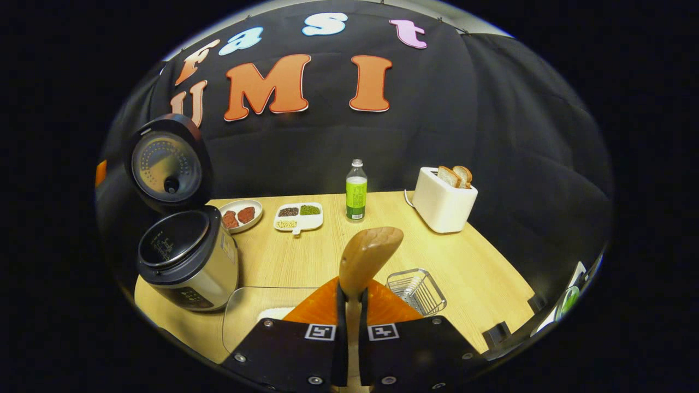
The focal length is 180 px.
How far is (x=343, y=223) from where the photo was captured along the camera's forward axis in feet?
1.78

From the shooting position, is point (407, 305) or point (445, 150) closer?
point (407, 305)

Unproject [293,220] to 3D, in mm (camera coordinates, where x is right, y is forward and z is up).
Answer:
(-182, 527, -72)

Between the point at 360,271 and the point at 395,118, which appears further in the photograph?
the point at 395,118

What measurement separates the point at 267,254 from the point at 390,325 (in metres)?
0.42

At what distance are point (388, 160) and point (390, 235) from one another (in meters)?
0.66

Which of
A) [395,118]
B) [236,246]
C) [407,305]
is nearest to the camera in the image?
[407,305]

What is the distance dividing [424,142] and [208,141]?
94.9cm

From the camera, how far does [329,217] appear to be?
573 millimetres

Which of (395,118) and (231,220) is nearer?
(231,220)

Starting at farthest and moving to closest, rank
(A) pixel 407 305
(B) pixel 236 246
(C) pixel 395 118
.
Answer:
(C) pixel 395 118 > (B) pixel 236 246 > (A) pixel 407 305

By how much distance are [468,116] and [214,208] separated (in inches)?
40.75

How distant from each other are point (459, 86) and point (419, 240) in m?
0.79

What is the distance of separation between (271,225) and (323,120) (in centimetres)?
46.3

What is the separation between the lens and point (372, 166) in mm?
715

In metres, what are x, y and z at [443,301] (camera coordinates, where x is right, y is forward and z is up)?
(0.135, 0.189, -0.168)

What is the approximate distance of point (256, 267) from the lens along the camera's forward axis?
1.157 feet

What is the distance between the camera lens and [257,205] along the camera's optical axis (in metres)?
0.59

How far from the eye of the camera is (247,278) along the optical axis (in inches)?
12.36

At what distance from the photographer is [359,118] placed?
60.0 cm

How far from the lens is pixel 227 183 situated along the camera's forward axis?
0.65m

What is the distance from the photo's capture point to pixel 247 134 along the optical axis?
1.825 feet

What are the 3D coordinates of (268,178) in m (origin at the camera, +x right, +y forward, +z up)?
(-0.349, 0.678, 0.106)
